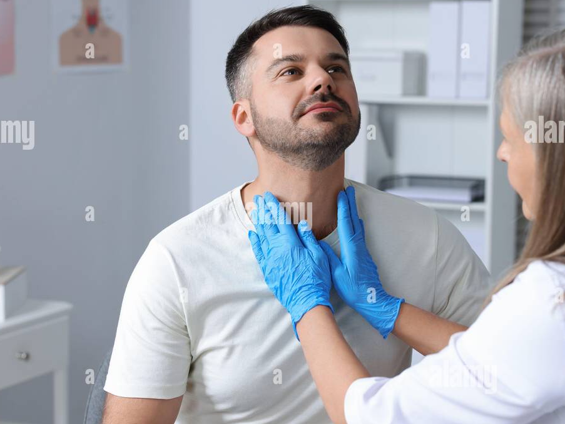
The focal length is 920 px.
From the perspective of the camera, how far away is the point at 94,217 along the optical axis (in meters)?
3.43

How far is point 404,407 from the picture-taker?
3.61 feet

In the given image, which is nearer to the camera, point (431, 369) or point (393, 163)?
point (431, 369)

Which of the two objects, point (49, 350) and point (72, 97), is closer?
point (49, 350)

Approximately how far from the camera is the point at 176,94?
3834 millimetres

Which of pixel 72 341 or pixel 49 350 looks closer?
pixel 49 350

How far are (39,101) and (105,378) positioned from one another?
6.16 feet

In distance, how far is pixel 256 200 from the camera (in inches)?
60.9

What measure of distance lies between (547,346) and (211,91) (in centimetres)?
298

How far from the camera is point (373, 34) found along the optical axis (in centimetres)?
342

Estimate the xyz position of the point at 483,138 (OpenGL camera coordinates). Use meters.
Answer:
(0.72, 0.26, -3.32)

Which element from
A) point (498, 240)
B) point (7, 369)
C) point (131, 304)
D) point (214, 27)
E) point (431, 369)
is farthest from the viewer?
point (214, 27)

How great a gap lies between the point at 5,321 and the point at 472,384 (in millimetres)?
1697

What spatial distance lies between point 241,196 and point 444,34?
65.9 inches

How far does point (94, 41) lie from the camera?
3.37m

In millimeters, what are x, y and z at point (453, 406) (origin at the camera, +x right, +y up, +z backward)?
(199, -226, -1066)

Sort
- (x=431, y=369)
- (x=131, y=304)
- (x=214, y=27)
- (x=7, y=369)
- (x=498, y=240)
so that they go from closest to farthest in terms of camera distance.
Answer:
(x=431, y=369) < (x=131, y=304) < (x=7, y=369) < (x=498, y=240) < (x=214, y=27)

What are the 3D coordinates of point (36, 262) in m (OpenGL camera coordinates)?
(-0.85, -0.17, -3.16)

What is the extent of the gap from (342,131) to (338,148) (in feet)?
0.10

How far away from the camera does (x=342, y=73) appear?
160 centimetres

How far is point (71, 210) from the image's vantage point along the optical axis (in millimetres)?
3323

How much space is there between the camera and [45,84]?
3.18 metres

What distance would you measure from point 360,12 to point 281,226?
2100 millimetres
